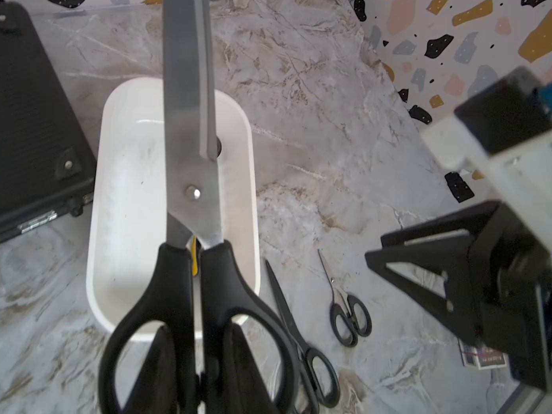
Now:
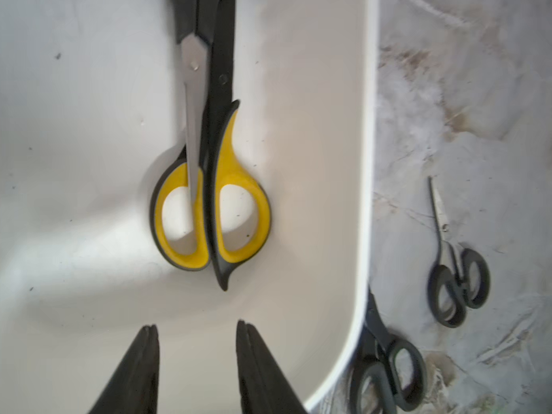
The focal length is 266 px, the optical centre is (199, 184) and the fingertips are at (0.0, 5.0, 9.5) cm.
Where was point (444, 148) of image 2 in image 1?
[324, 235]
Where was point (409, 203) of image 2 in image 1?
[308, 263]
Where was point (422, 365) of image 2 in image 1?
[334, 373]
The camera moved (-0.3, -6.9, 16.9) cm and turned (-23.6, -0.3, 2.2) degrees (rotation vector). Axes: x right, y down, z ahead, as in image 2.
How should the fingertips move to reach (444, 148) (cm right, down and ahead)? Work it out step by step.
Match in image 1: (324, 235)
Lens distortion: small
Corrected for the turn = (324, 235) rotated by (23.6, 0.3, -2.2) degrees = (327, 119)
Disparity in x = 327 - 444 = -117 px
Pixels from centre = 327 - 199 = 128 px
Depth = (focal length * move right - pixels from centre * move ahead) / disparity = (266 * (-0.3) - 128 * 16.9) / (-117) = (-79.8 - 2163.2) / (-117) = -2243 / (-117) = 19.2 cm
Right of the camera ≈ 17.7 cm
Down from the camera ≈ -2.4 cm
From the fingertips = (right, down, depth) - fingertips = (17.7, -2.4, 19.2) - (0.0, 5.0, 9.5) = (17.7, -7.4, 9.7) cm
Would the fingertips close on that exact spot? no
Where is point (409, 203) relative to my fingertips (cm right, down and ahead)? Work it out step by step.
Match in image 1: (308, 263)
Lens distortion: small
Corrected for the turn = (308, 263) rotated by (23.6, 0.3, -2.2) degrees = (307, 147)
Disparity in x = 307 - 409 = -102 px
Pixels from centre = 307 - 199 = 108 px
Depth = (focal length * move right - pixels from centre * move ahead) / disparity = (266 * (-0.3) - 108 * 16.9) / (-102) = (-79.8 - 1825.2) / (-102) = -1905 / (-102) = 18.7 cm
Right of the camera = (x - centre x) * depth / focal length = (409 - 199) * 18.7 / 266 = 14.8 cm
Down from the camera = (y - centre y) * depth / focal length = (203 - 184) * 18.7 / 266 = 1.3 cm
From the fingertips = (right, down, depth) - fingertips = (14.8, 1.3, 18.7) - (0.0, 5.0, 9.5) = (14.8, -3.7, 9.2) cm
Would the fingertips close on that exact spot? no
